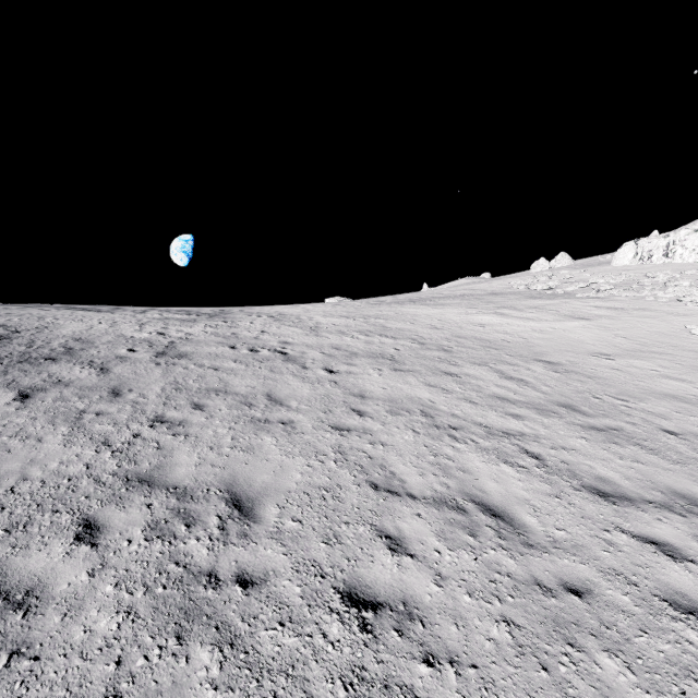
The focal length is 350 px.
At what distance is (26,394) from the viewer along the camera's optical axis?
869 centimetres

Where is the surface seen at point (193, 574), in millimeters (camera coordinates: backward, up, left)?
(-4211, -2717, 1875)

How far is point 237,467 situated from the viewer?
637 centimetres

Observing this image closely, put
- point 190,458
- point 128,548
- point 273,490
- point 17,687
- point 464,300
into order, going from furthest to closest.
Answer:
point 464,300 → point 190,458 → point 273,490 → point 128,548 → point 17,687

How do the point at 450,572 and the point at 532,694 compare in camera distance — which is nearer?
the point at 532,694

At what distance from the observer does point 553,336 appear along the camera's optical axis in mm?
17281

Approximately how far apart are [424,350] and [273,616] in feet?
41.6

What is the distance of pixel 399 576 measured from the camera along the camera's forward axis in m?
4.44

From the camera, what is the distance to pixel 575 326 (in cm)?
1858

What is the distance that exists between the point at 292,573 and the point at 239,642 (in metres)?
0.93

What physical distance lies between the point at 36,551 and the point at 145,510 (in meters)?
1.20

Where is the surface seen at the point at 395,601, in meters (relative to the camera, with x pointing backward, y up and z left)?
(-4.10, -2.96, -0.54)

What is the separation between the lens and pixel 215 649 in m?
3.43

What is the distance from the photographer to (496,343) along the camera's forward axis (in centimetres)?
1655

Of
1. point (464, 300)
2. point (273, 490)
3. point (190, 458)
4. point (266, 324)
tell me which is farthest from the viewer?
point (464, 300)

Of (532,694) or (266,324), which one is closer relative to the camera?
(532,694)

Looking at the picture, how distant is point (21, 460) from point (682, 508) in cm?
1155

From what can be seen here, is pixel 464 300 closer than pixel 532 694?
No

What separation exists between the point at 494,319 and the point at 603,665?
19760 millimetres

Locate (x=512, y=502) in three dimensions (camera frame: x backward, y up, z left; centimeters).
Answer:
(-605, -265, -283)

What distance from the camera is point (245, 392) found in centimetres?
996

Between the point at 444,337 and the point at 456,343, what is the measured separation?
106 centimetres

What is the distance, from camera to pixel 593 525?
5.64 meters
